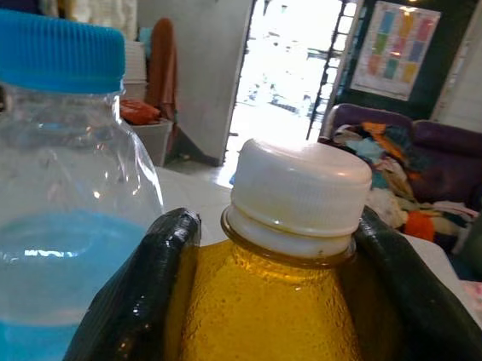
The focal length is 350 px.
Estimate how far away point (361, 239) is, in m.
0.074
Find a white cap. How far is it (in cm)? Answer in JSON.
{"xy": [304, 189], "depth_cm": 6.3}
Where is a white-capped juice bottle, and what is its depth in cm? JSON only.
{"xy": [270, 340], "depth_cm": 6.9}
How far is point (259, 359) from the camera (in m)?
0.068
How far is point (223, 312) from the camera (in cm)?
7.2
